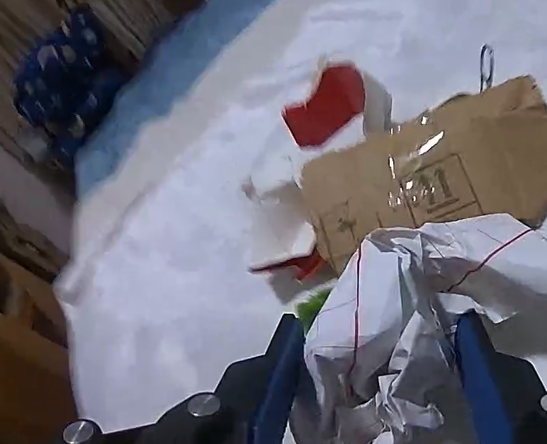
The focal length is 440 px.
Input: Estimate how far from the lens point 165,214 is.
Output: 43.5cm
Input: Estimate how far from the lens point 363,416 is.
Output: 10.9cm
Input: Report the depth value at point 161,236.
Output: 40.5cm
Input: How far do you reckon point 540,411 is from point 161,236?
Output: 37.3cm
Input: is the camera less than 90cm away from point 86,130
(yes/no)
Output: no
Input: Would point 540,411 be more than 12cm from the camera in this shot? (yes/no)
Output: no
